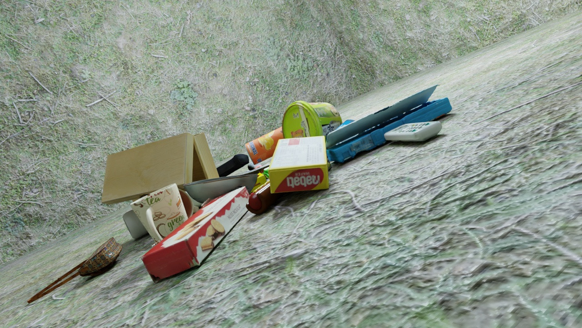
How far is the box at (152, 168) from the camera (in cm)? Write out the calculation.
Edge pixels: (103, 182), (211, 153)
True size ~ 26.0 cm
Size in pixels = sqrt((211 - 103)**2 + (182 - 153)**2) = 112 px
Focal length ~ 420 px
Distance from the camera = focal length * true size / size in pixels = 420 * 26.0 / 112 = 97.5 cm
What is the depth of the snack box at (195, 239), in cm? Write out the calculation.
Edge pixels: (148, 274), (249, 195)
True size ~ 20.0 cm
Size in pixels = sqrt((249 - 148)**2 + (274 - 195)**2) = 128 px
Distance from the camera = focal length * true size / size in pixels = 420 * 20.0 / 128 = 65.6 cm
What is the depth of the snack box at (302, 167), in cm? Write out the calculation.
Edge pixels: (269, 165), (329, 165)
True size ~ 10.3 cm
Size in pixels = 329 - 269 = 60 px
Distance from the camera = focal length * true size / size in pixels = 420 * 10.3 / 60 = 72.1 cm
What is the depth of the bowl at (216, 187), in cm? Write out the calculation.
Edge pixels: (185, 191), (257, 177)
True size ~ 14.8 cm
Size in pixels = sqrt((257 - 185)**2 + (191 - 177)**2) = 73 px
Distance from the camera = focal length * true size / size in pixels = 420 * 14.8 / 73 = 85.2 cm
